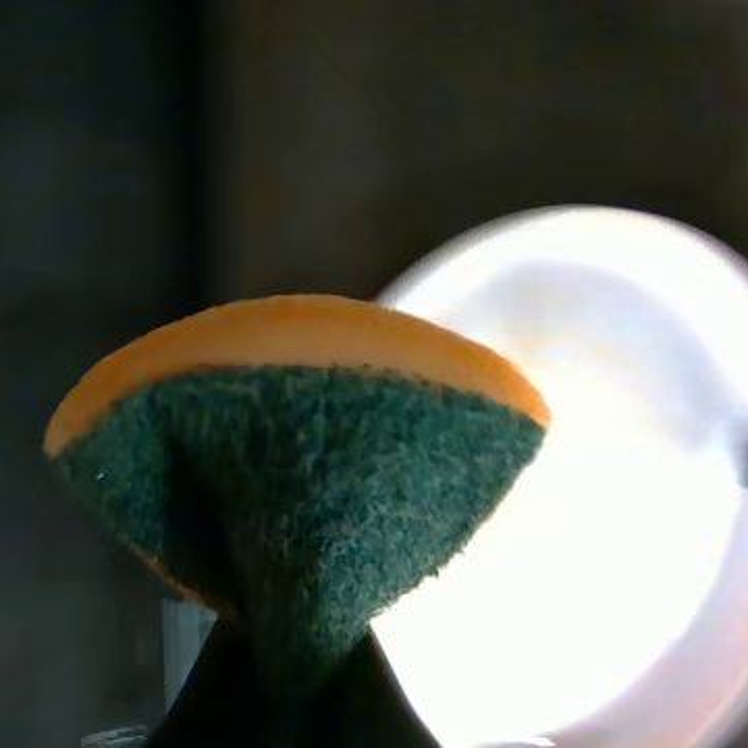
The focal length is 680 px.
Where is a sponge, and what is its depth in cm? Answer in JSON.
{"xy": [294, 443], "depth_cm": 7.0}
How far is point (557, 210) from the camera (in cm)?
20.8
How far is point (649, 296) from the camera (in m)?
0.22
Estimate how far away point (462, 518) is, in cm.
7.8
